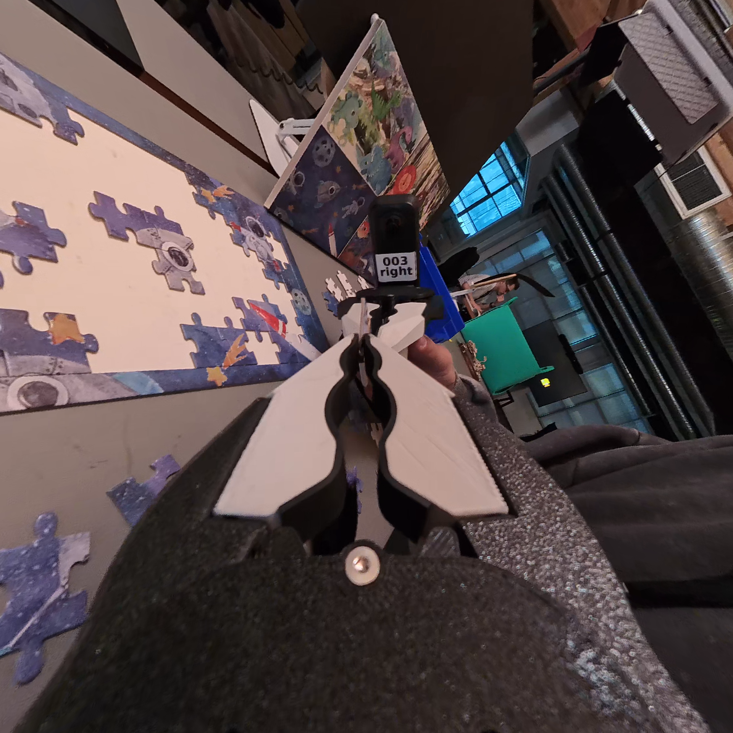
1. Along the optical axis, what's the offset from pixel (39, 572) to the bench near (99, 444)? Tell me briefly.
Depth-wise, the bench near (99, 444) exceeds pixel (39, 572) by 3.2 cm.
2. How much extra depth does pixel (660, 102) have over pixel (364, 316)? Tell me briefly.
Relative to the camera, pixel (660, 102) is deeper than pixel (364, 316) by 50.6 cm.
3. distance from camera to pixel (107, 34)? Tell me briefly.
From the lens, pixel (107, 34) is about 26.4 cm away.
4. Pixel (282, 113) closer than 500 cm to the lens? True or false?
True.
